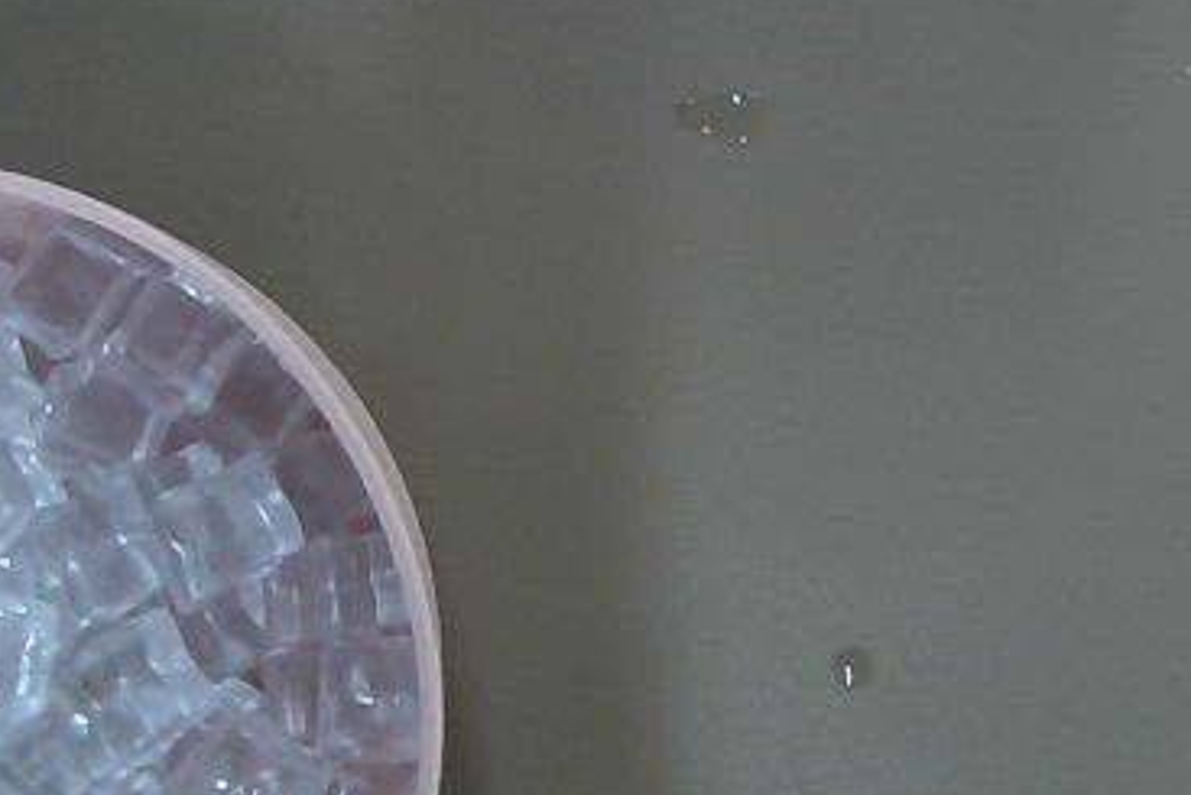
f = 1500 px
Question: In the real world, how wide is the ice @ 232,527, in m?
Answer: The ice @ 232,527: about 0.026 m.

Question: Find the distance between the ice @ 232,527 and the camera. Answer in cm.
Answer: Roughly 30.8 cm.

